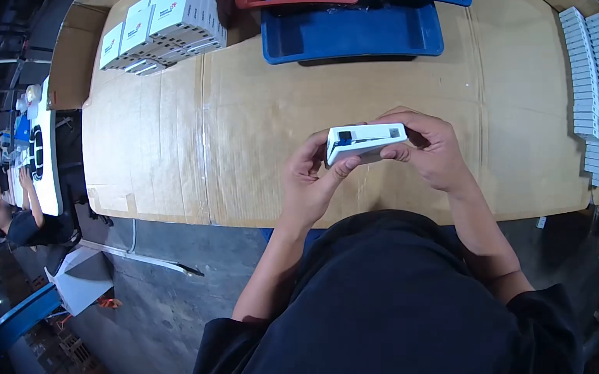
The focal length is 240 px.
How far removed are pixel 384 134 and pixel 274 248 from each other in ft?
0.73

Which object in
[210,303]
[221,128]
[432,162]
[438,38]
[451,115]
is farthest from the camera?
[210,303]

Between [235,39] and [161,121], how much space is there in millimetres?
267

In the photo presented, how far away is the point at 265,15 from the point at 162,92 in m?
0.32

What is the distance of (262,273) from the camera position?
362mm

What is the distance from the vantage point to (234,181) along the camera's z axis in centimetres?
50.8

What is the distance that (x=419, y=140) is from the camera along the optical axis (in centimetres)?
29.5

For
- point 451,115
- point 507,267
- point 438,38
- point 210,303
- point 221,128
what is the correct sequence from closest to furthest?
point 507,267
point 438,38
point 451,115
point 221,128
point 210,303

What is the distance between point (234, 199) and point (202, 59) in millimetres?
336

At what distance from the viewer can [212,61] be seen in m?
0.46

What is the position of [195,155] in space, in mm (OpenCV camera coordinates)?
(-241, -71, 512)

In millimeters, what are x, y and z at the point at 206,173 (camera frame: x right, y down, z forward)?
(-213, -30, 516)

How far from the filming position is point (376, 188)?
1.509 feet

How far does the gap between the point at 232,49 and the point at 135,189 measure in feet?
1.49

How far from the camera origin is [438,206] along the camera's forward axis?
1.510ft

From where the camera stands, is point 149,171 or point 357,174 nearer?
point 357,174

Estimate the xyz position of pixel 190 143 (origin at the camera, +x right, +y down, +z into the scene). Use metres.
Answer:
(-0.256, -0.100, 0.508)

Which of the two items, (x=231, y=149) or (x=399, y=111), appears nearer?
(x=399, y=111)

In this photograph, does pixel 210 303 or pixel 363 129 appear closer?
pixel 363 129

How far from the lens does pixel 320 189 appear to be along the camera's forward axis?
0.29 m

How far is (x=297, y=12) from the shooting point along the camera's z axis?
400 mm

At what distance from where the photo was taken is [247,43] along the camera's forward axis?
44.5 centimetres

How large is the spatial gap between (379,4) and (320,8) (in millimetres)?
126
